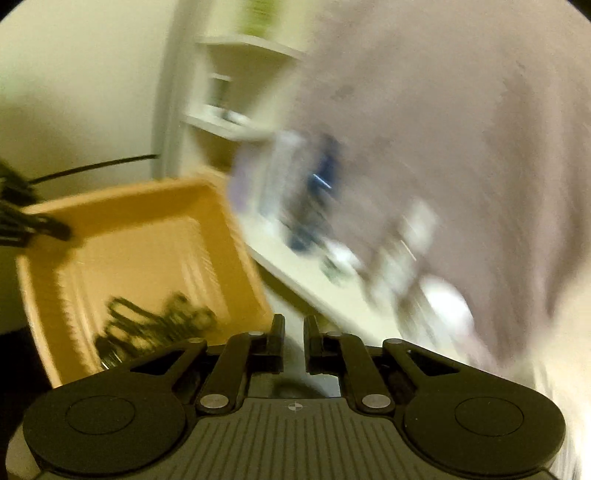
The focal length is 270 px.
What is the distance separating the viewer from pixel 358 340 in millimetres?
90

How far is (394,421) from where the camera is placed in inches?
1.95

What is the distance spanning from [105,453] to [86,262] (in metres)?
0.304

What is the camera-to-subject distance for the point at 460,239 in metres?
0.264

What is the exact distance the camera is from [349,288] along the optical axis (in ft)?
1.050

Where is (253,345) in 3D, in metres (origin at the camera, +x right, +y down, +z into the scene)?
(-0.014, 0.031, 0.090)

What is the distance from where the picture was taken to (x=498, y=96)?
185 millimetres

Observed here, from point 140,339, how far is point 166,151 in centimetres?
42.4

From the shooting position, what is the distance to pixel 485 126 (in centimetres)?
20.7

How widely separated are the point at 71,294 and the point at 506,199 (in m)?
0.480

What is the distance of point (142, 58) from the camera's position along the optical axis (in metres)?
0.368

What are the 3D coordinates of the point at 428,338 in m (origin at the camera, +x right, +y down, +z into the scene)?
(0.140, 0.088, 0.255)

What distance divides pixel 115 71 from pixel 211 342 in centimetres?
50.5

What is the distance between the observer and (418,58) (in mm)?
222

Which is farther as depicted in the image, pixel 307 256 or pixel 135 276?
pixel 307 256

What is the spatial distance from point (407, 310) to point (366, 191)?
0.489 ft

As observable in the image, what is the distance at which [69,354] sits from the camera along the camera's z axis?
20.2 centimetres

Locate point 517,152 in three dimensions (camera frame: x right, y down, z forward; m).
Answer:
(0.222, -0.102, 0.193)

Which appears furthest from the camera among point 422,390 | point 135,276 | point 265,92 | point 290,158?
point 265,92

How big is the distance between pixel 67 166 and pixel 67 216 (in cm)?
29.1

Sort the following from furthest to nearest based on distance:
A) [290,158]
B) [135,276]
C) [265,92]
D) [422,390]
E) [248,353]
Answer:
[265,92]
[290,158]
[135,276]
[248,353]
[422,390]

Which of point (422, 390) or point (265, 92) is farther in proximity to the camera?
point (265, 92)

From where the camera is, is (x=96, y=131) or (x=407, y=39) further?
(x=96, y=131)
